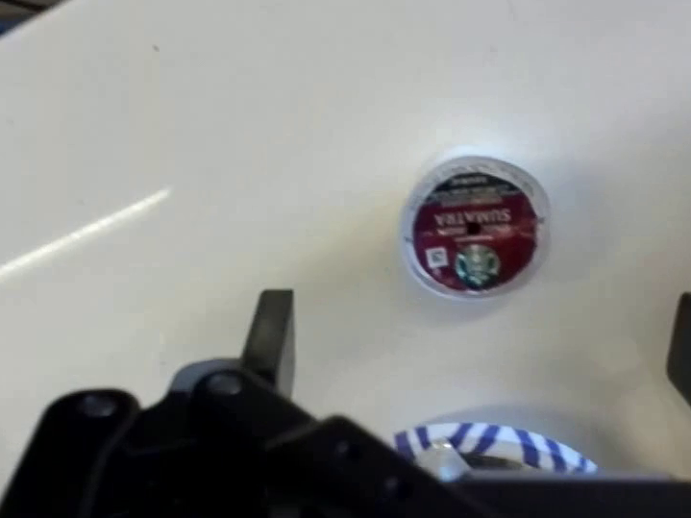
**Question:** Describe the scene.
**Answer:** A robot gripper with black fingers is above a shiny white surface. A single-serve coffee pod with a dark red and black lid sits between the fingers' sides, not being held. Part of a blue-and-white patterned dish shows at the bottom, with something shiny in it.

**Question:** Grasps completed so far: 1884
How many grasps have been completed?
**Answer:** So far, 1884 grasps have been completed.

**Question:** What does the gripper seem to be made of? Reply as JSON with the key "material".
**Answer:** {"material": "black plastic or metal"}

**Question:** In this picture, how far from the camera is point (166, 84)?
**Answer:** The depth is 0.256 metres.

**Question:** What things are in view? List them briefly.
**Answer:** Coffee pod, blue-and-white patterned dish, black gripper, white table

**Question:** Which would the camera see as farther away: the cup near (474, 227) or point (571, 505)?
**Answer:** The farther one is the cup near (474, 227).

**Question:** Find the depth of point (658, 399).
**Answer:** Approximately 0.300 metres.

